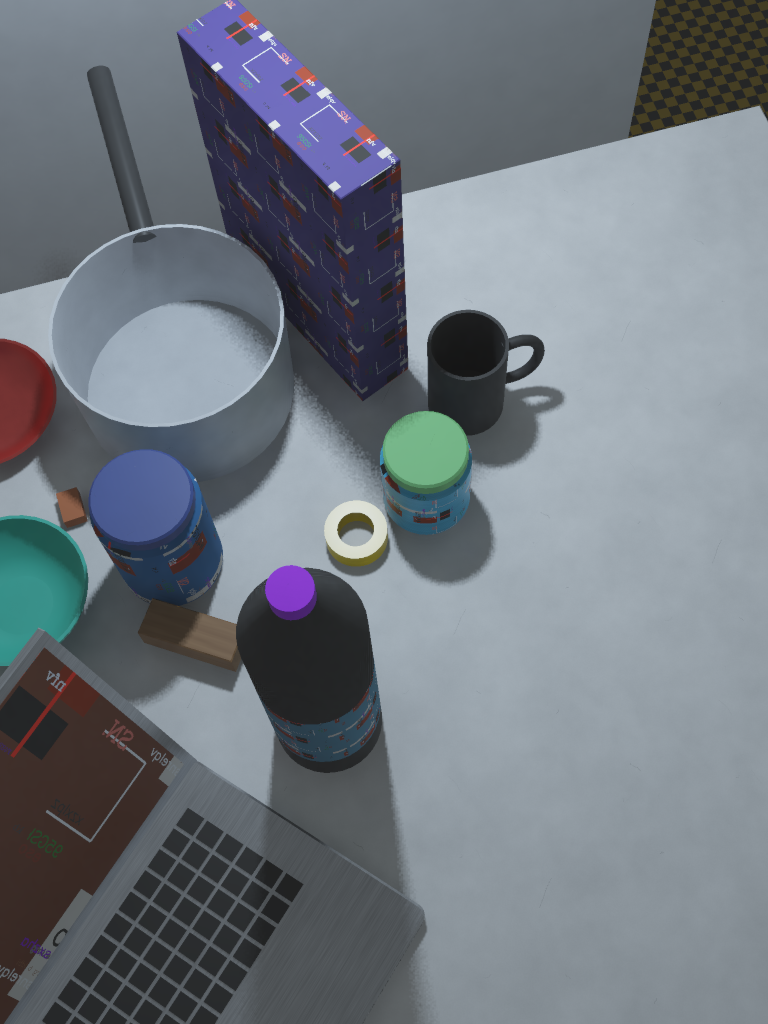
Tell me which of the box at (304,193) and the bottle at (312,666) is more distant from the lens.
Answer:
box
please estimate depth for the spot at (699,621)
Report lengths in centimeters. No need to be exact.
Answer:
109
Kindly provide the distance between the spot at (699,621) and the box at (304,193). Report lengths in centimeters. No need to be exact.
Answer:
48
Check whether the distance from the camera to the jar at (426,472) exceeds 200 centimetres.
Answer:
no
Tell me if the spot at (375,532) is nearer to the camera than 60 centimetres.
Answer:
no
